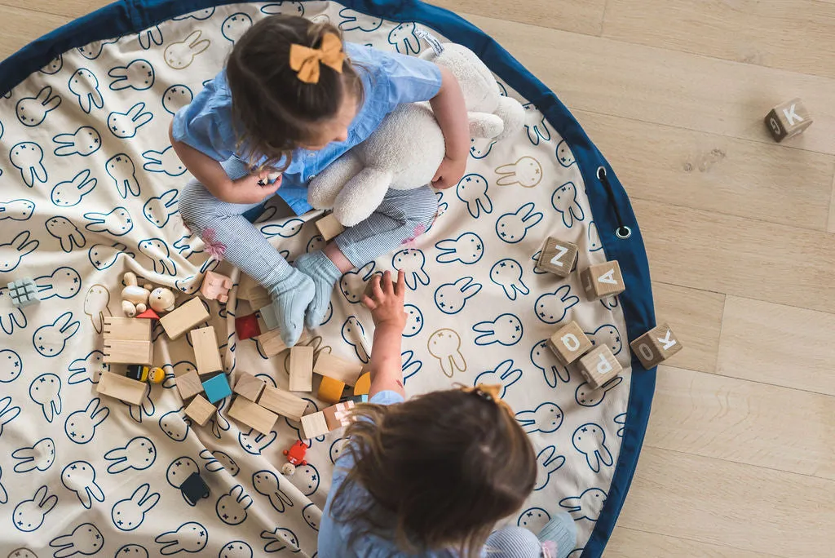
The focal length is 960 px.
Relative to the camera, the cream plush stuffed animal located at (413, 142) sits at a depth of 184.0 centimetres.
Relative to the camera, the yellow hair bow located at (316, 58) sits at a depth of 149.7 centimetres.
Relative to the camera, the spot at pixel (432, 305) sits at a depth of 206.5 centimetres.
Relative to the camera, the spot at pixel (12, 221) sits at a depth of 201.1 centimetres.
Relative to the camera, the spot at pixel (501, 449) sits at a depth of 151.0 centimetres.
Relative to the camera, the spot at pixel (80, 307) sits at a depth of 199.3 centimetres.
